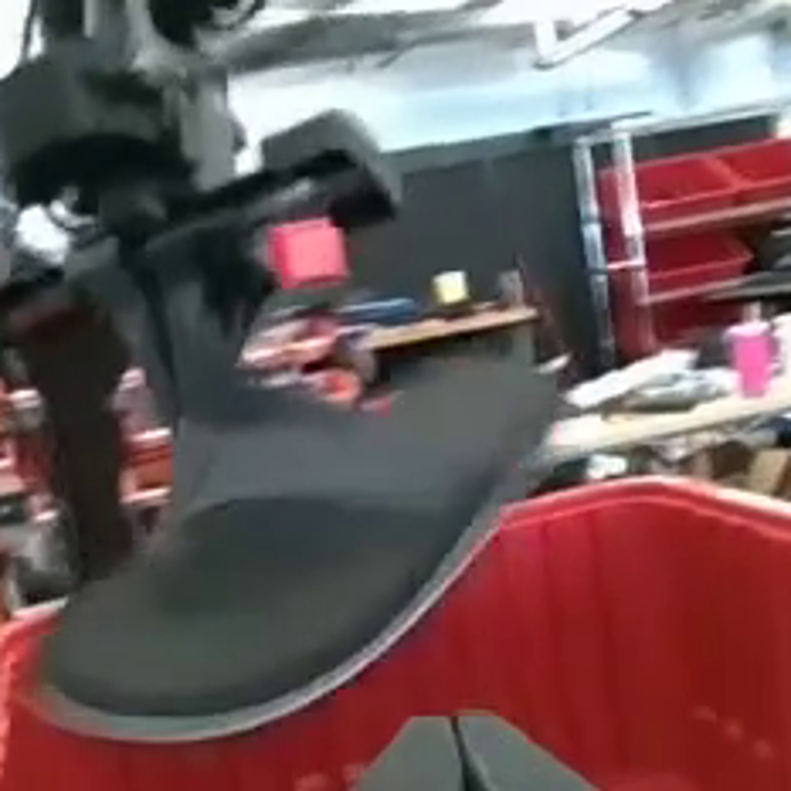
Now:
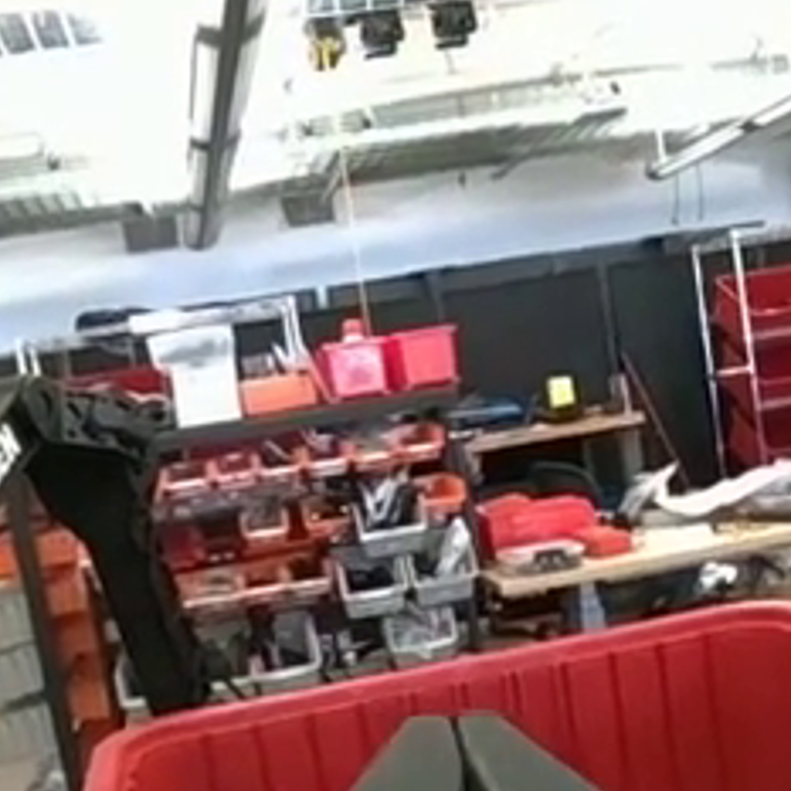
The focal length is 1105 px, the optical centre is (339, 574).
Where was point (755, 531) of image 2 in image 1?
[642, 422]
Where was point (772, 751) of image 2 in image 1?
[651, 625]
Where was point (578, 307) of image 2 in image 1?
[467, 200]
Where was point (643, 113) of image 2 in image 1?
[523, 0]
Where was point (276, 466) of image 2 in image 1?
hidden
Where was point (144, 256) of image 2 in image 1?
hidden
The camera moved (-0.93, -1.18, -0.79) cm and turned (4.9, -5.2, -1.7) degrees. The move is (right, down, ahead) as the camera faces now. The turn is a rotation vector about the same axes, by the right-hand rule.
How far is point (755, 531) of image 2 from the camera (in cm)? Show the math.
In image 1: (642, 422)
Lens distortion: small
With the camera's turn undone = (642, 422) rotated by (-4.9, 5.2, 1.7) degrees = (753, 525)
Shift in y = 525 - 531 = -6 px, too small to triangulate
Depth by eye ≈ 258.5 cm
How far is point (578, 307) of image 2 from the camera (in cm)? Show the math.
In image 1: (467, 200)
Lens distortion: small
With the camera's turn undone = (467, 200) rotated by (-4.9, 5.2, 1.7) degrees = (575, 303)
Shift in y = 303 - 307 = -4 px, too small to triangulate
Depth by eye ≈ 477.2 cm
